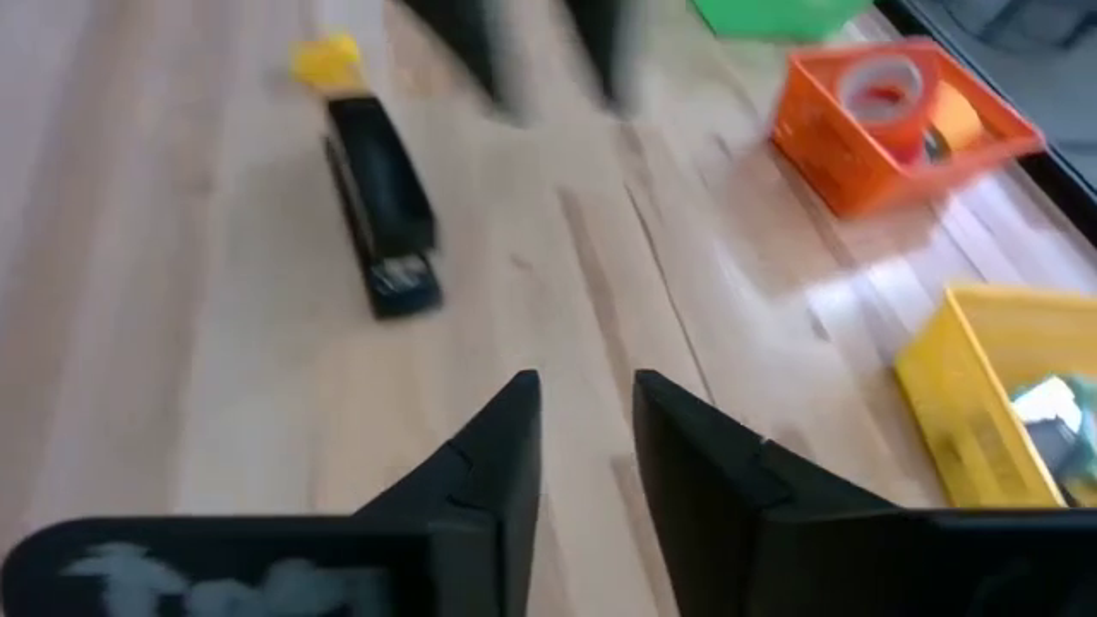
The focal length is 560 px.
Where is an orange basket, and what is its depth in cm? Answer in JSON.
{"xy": [859, 179], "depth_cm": 33.6}
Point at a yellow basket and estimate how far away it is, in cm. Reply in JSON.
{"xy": [1003, 336], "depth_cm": 29.0}
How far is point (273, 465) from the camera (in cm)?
21.0
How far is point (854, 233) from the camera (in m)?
0.360
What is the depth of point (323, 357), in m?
0.238
